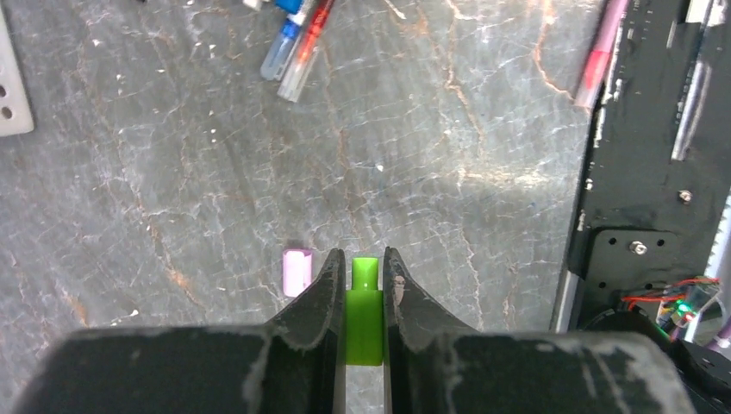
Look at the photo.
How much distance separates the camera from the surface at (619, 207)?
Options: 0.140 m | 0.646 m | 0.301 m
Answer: 0.301 m
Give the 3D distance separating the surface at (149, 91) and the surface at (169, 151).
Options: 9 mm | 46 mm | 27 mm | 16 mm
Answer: 46 mm
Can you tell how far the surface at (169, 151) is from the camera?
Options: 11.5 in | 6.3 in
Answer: 11.5 in
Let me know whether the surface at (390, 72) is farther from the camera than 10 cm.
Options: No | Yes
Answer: Yes
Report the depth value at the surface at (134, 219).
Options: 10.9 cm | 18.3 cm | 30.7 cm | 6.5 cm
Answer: 30.7 cm
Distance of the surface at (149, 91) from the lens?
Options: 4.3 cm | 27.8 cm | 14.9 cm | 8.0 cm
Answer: 27.8 cm
